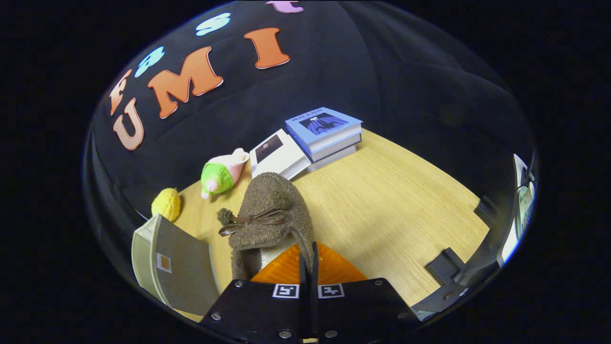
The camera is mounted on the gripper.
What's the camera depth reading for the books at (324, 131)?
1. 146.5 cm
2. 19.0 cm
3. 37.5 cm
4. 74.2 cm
3. 37.5 cm
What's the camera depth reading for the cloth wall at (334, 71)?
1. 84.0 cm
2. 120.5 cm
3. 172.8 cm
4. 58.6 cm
4. 58.6 cm
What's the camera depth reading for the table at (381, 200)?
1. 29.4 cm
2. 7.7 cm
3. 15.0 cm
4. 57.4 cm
1. 29.4 cm
